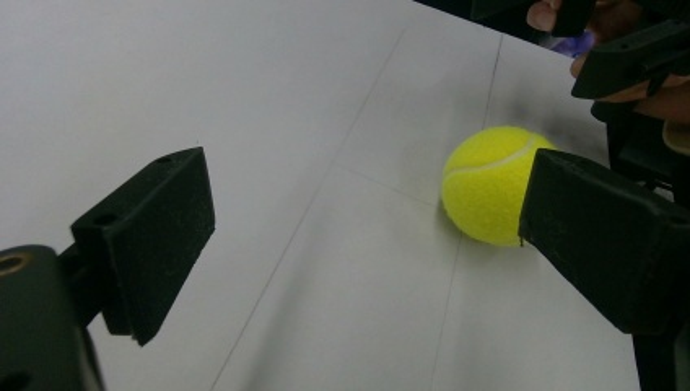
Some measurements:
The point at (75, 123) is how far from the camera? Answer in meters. Roughly 0.213 meters.
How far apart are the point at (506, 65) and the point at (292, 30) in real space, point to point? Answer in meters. ~0.206 meters
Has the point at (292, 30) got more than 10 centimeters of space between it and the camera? yes
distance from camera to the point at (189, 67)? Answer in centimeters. I'd estimate 26.0 centimeters.
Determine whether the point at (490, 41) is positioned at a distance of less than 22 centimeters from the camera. no
